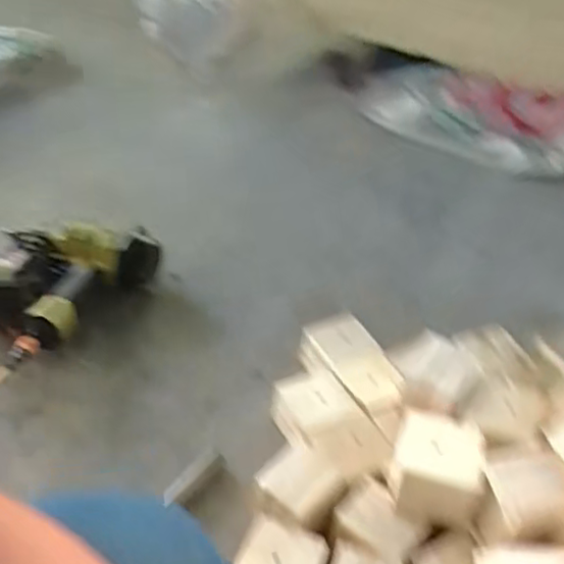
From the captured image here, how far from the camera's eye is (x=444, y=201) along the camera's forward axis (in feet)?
5.336

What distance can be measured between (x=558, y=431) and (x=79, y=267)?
80.8 cm

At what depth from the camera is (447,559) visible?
0.780 metres

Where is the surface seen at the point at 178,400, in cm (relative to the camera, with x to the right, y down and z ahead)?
(-16.7, 19.1, 106.3)

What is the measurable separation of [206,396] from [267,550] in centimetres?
33.9

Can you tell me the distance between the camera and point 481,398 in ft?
2.992

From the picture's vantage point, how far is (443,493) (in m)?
0.796

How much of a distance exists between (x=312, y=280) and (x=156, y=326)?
1.540 feet

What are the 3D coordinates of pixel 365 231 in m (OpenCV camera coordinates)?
(0.194, -0.118, 1.588)

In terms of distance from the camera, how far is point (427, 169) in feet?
5.618

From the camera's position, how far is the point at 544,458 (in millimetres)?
811

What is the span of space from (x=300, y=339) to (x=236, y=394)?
0.139 meters

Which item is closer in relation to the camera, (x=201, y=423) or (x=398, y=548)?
(x=398, y=548)

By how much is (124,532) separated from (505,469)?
0.559 meters

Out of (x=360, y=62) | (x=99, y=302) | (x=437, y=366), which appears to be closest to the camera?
(x=437, y=366)

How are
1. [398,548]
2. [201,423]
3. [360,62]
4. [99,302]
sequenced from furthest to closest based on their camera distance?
1. [360,62]
2. [99,302]
3. [201,423]
4. [398,548]

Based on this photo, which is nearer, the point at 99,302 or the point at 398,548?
the point at 398,548

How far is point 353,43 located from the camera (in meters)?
2.397

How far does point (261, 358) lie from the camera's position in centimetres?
112.1

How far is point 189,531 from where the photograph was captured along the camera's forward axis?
0.366 m

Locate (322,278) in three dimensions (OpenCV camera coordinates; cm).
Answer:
(9.1, -0.6, 152.4)

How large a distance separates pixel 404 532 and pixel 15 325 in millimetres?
660

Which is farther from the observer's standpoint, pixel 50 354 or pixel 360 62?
pixel 360 62
